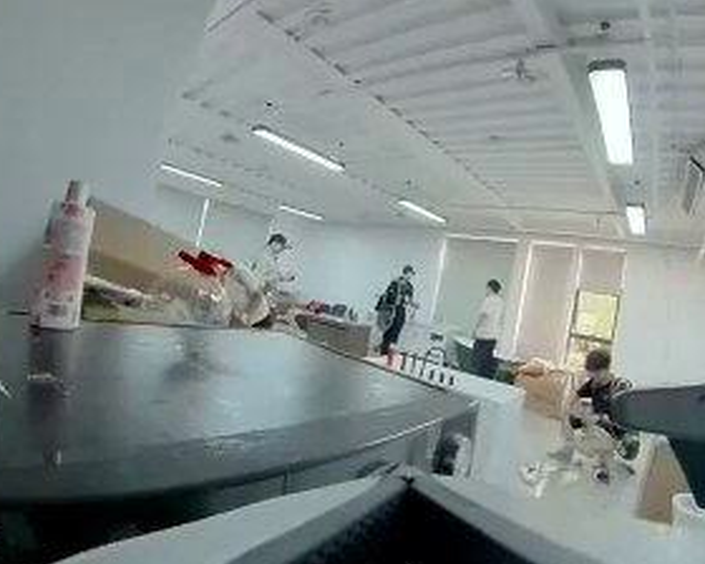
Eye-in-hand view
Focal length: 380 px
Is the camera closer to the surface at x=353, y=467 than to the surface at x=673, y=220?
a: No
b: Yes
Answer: b
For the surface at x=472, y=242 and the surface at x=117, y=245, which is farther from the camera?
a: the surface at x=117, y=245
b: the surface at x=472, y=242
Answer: b
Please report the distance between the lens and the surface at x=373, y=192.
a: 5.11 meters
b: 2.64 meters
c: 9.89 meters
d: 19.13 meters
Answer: a
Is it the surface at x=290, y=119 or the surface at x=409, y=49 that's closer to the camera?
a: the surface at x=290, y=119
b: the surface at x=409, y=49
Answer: b
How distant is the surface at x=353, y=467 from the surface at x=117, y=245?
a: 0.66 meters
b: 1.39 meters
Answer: b
